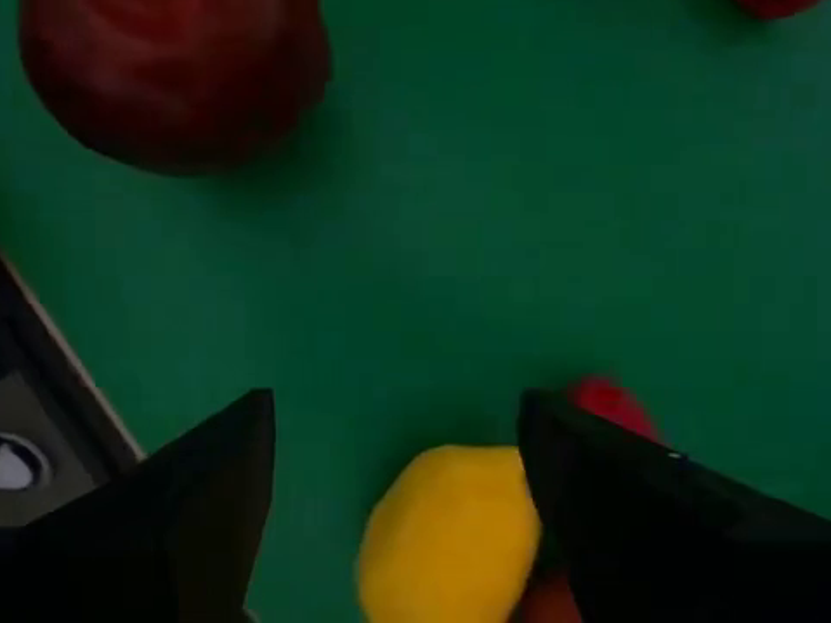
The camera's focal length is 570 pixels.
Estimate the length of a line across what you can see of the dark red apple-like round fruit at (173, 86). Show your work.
Real size ≈ 7.1 cm
Opposite edges: (33, 86), (325, 86)
Size in the image = 325 - 33 = 292 px
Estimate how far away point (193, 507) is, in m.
0.064
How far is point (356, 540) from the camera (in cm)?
20.9
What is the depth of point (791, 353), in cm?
19.4
